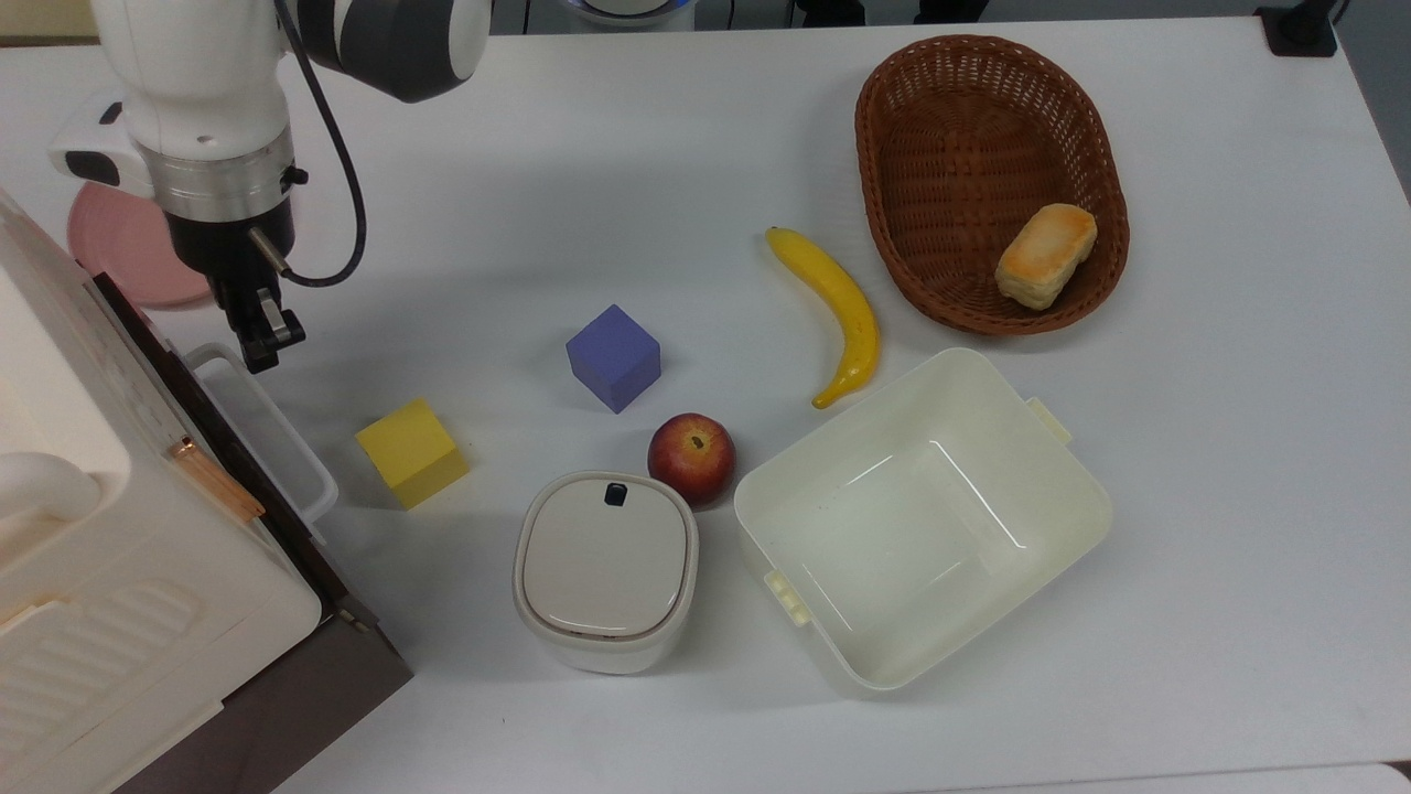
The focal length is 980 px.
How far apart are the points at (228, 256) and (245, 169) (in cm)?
7.5
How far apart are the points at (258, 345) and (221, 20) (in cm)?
24.2
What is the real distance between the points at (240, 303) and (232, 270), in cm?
4.6
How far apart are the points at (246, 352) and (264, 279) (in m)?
0.106
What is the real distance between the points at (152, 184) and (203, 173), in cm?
3.8
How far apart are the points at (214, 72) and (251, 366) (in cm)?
28.4
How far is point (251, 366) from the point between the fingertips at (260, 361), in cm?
1.3
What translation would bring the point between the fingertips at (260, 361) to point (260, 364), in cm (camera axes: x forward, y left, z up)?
-1.9, -0.8, -0.3
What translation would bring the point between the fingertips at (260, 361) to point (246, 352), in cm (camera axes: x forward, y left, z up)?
-2.6, -0.1, 0.5
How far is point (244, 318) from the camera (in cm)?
68.3
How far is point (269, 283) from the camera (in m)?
0.642
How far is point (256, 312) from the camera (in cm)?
65.3
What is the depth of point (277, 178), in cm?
58.3
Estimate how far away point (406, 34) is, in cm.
54.1
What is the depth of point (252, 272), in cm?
62.7
